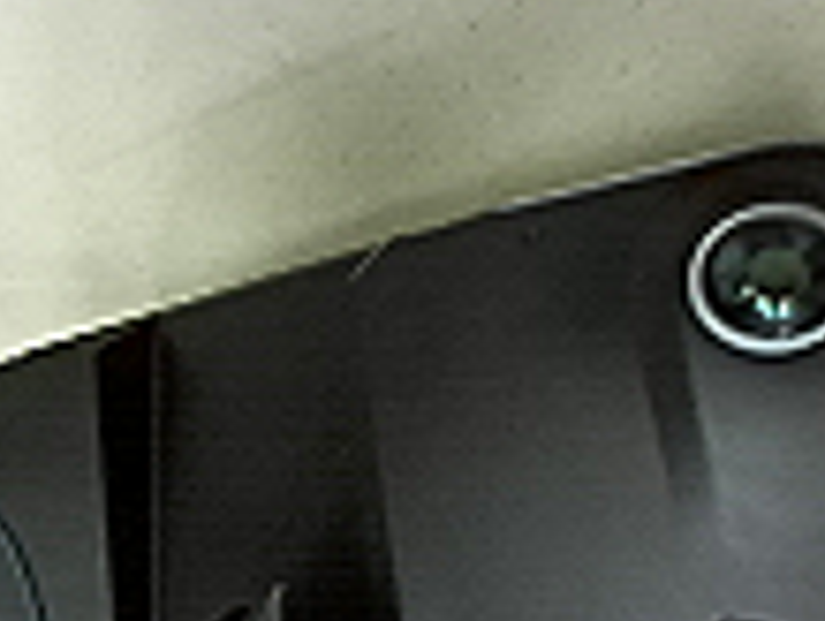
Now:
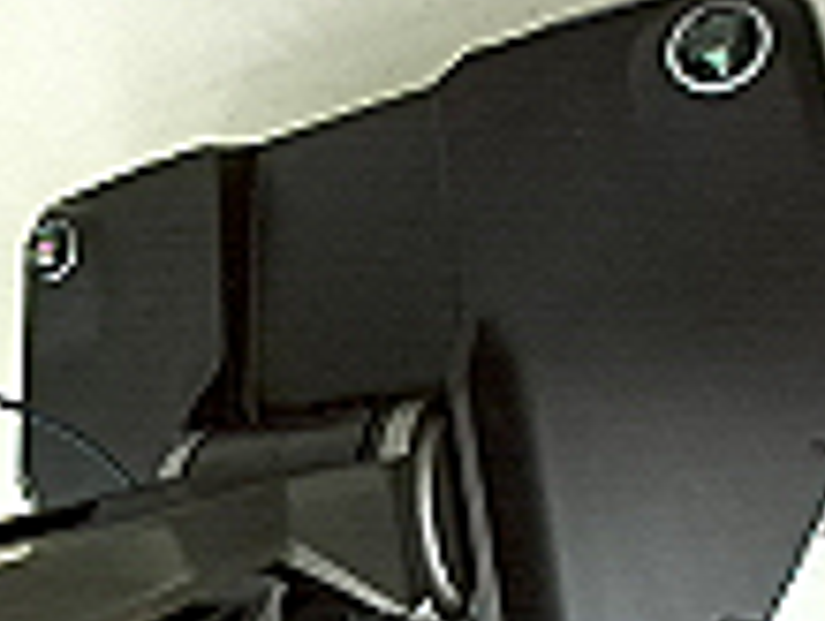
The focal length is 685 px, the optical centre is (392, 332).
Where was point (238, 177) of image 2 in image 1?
[129, 370]
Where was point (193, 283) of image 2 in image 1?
[75, 525]
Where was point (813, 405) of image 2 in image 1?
out of view
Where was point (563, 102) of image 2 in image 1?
[533, 341]
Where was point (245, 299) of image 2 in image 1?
[145, 539]
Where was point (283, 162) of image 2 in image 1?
[188, 342]
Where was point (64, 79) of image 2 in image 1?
out of view
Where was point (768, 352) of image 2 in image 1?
out of view
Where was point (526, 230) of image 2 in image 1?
[484, 541]
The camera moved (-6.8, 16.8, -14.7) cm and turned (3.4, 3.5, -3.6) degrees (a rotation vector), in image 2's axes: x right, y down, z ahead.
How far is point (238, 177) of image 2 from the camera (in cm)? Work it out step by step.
Same point in image 1: (129, 370)
Lens distortion: small
Without the rotation = (129, 370) rotated by (-3.4, -3.5, 3.6) degrees = (75, 394)
Parallax in y = 394 - 177 = 217 px
Pixels from centre = 394 - 332 = 62 px
Depth = (focal length * move down - pixels from centre * move ahead) / parallax = (685 * 16.8 - 62 * (-14.7)) / 217 = (11508 - (-911.4)) / 217 = 12419.4 / 217 = 57.2 cm
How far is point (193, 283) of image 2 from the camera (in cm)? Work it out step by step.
Same point in image 1: (75, 525)
Lens distortion: small
Without the rotation = (75, 525) rotated by (-3.4, -3.5, 3.6) degrees = (3, 554)
Parallax in y = 554 - 283 = 271 px
Pixels from centre = 554 - 332 = 222 px
Depth = (focal length * move down - pixels from centre * move ahead) / parallax = (685 * 16.8 - 222 * (-14.7)) / 271 = (11508 - (-3263.4)) / 271 = 14771.4 / 271 = 54.5 cm
